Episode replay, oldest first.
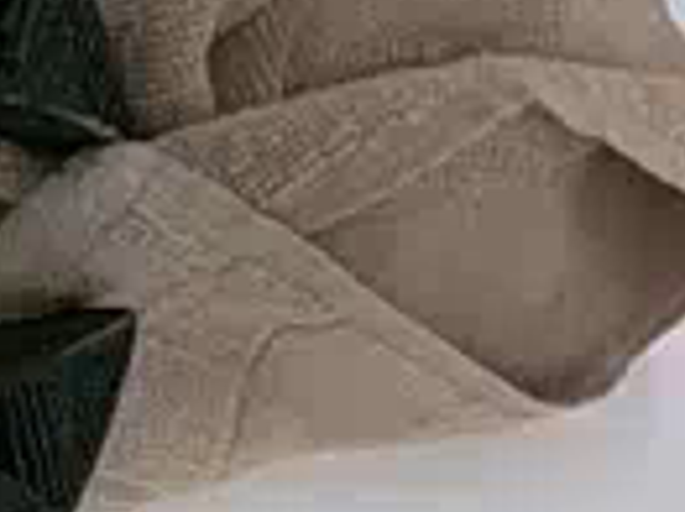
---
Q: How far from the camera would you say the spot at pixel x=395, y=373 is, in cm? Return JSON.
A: {"answer_cm": 25.4}
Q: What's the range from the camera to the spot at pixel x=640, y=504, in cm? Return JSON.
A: {"answer_cm": 34.8}
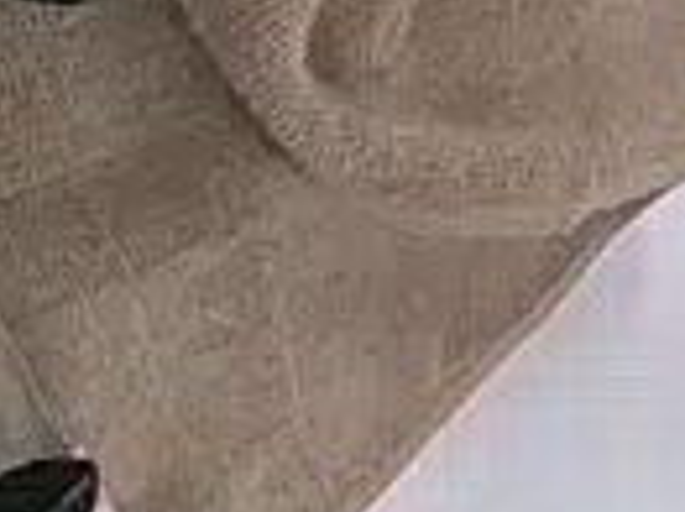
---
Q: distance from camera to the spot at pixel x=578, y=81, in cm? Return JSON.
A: {"answer_cm": 27.9}
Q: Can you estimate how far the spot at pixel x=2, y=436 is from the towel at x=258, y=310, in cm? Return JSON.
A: {"answer_cm": 6.0}
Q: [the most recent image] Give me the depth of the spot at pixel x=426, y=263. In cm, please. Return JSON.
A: {"answer_cm": 30.5}
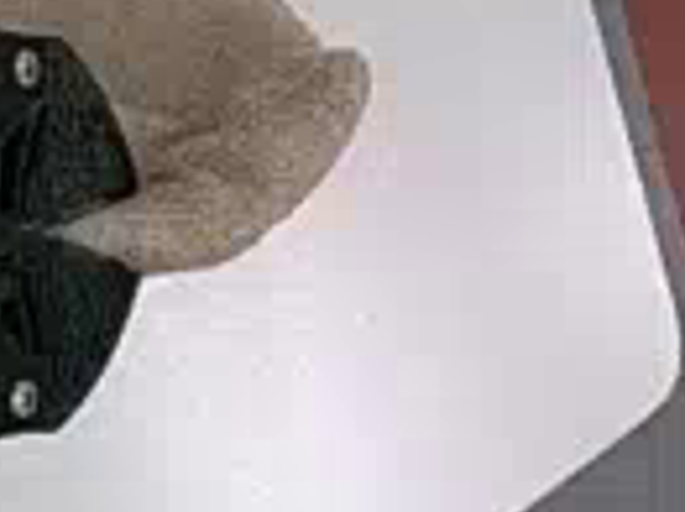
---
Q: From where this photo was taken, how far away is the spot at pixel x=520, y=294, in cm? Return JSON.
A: {"answer_cm": 48.4}
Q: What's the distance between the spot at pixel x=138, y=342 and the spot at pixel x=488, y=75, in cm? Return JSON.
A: {"answer_cm": 21.7}
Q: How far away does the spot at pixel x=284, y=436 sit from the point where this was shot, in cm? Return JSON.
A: {"answer_cm": 38.0}
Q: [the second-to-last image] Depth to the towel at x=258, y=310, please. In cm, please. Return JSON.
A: {"answer_cm": 26.2}
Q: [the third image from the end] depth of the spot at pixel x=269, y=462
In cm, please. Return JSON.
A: {"answer_cm": 25.4}
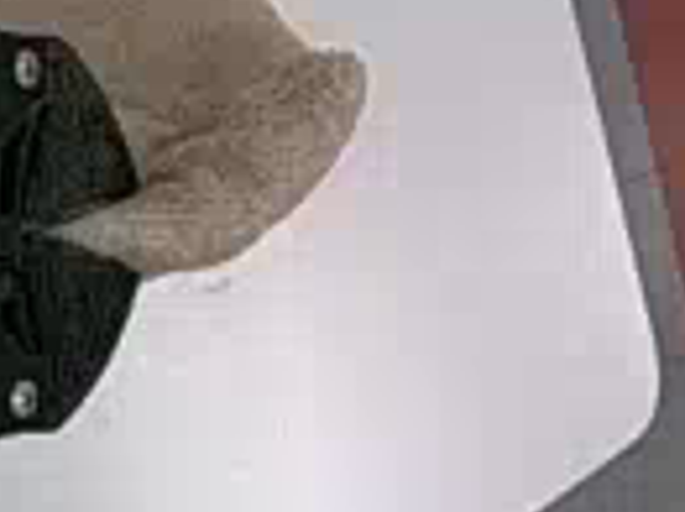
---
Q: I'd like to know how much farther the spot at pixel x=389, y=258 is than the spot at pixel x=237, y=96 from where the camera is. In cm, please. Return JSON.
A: {"answer_cm": 6.9}
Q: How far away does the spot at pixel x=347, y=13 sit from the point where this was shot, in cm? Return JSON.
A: {"answer_cm": 45.2}
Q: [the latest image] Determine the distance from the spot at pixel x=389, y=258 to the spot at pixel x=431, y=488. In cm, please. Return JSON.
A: {"answer_cm": 9.2}
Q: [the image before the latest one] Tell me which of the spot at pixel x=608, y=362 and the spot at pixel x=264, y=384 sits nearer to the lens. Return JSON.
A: {"answer": "spot at pixel x=264, y=384"}
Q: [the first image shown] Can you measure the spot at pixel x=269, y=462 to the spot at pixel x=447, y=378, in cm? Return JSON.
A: {"answer_cm": 4.3}
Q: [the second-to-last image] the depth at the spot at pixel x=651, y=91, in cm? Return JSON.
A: {"answer_cm": 229.9}
